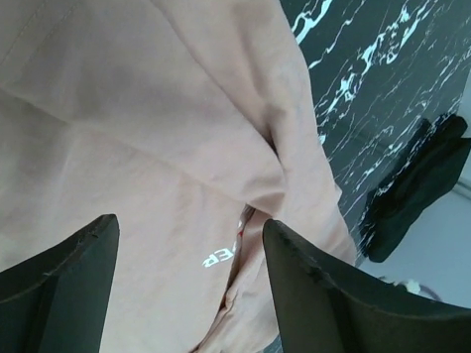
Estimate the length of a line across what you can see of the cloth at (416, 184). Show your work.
True size ≈ 30.8 cm
Edges: (366, 254), (463, 119)
Apparent size = √((463 − 366)² + (254 − 119)²) = 166 px
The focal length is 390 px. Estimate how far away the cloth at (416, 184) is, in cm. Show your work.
Distance from the camera = focal length × true size ÷ apparent size = 390 × 30.8 ÷ 166 = 72.4 cm
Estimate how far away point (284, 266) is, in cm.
12.3
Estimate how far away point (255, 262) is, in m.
0.339
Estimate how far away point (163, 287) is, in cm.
29.5
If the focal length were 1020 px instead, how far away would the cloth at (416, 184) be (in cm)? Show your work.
Distance from the camera = focal length × true size ÷ apparent size = 1020 × 30.8 ÷ 166 = 189.3 cm
